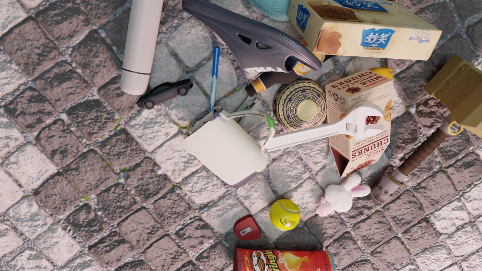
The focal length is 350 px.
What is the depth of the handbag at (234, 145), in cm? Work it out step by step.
Edges: (205, 116), (266, 166)
Physical size parallel to the image plane ≈ 15.2 cm
Size in the image = sqrt((266 - 205)^2 + (166 - 116)^2) = 79 px
Distance from the camera = focal length * physical size / size in the image = 350 * 15.2 / 79 = 67.3 cm
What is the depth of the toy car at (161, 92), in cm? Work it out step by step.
Edges: (136, 104), (192, 82)
Physical size parallel to the image plane ≈ 11.4 cm
Size in the image = sqrt((192 - 136)^2 + (104 - 82)^2) = 60 px
Distance from the camera = focal length * physical size / size in the image = 350 * 11.4 / 60 = 66.5 cm
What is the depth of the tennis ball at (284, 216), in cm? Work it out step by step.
Edges: (284, 199), (284, 230)
Physical size parallel to the image plane ≈ 6.9 cm
Size in the image = 230 - 199 = 31 px
Distance from the camera = focal length * physical size / size in the image = 350 * 6.9 / 31 = 77.9 cm
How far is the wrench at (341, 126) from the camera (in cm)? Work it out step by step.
Edges: (267, 151), (383, 110)
Physical size parallel to the image plane ≈ 23.1 cm
Size in the image = sqrt((383 - 267)^2 + (151 - 110)^2) = 123 px
Distance from the camera = focal length * physical size / size in the image = 350 * 23.1 / 123 = 65.7 cm
